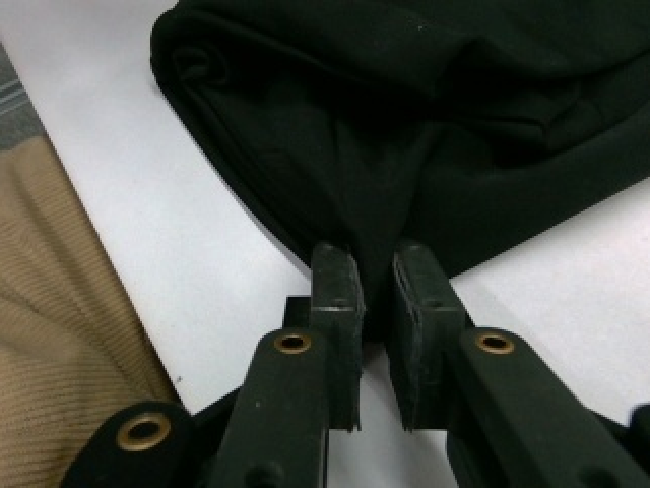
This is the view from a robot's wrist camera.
Compute the depth of the spot at (356, 251) in camera coordinates. A rough figure will do.
approximately 10 centimeters
How much farther off is the spot at (334, 131) than the spot at (391, 413)? A rough figure will do.
approximately 4 centimeters
The spot at (106, 299) nearer to the lens than the spot at (642, 102)?
no
